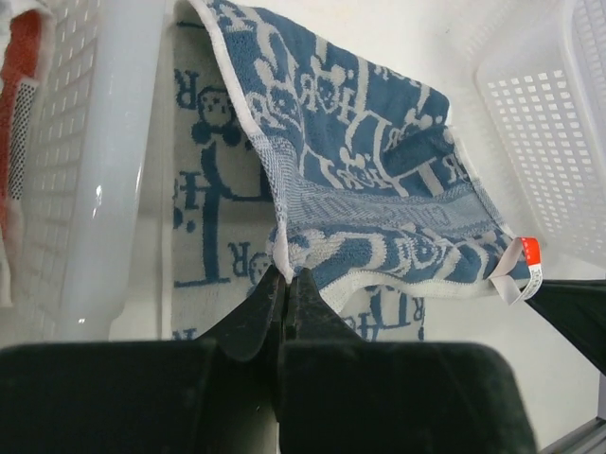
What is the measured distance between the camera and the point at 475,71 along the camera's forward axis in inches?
15.37

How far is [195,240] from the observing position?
0.773ft

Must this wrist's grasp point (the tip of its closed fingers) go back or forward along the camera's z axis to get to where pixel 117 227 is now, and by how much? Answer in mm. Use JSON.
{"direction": "back", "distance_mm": 30}

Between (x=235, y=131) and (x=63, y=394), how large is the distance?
0.764ft

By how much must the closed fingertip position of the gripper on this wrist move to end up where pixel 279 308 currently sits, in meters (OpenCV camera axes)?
(-0.001, 0.004, -0.053)

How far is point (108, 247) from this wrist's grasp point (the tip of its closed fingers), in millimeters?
66

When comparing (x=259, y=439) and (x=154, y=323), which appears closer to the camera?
(x=259, y=439)

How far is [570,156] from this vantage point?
35.8 centimetres

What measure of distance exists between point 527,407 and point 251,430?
1.834 ft

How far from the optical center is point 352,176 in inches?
10.39

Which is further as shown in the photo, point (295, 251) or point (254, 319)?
point (295, 251)

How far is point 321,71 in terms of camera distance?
24.8 centimetres

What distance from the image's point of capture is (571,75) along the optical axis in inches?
11.75

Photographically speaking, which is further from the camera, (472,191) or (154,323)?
(472,191)

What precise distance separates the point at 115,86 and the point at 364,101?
19.5 centimetres

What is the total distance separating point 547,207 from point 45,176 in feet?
1.603

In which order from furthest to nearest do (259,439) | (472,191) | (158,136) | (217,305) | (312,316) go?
(472,191) > (217,305) > (158,136) > (312,316) > (259,439)

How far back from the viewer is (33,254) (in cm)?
14.6

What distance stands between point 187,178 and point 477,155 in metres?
0.315

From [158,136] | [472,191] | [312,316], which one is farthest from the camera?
[472,191]

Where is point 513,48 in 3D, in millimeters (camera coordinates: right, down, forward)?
(191, -169, 337)

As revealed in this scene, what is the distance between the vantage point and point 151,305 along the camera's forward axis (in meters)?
0.223

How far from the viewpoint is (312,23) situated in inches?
10.91

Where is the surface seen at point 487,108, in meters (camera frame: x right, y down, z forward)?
(0.201, -0.137, 0.407)

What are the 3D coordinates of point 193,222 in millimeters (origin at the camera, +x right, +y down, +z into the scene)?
(-71, -6, 235)

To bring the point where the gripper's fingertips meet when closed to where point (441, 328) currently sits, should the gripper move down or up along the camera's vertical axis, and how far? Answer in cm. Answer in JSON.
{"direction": "down", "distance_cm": 8.2}

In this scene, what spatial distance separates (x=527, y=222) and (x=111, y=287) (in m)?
0.486
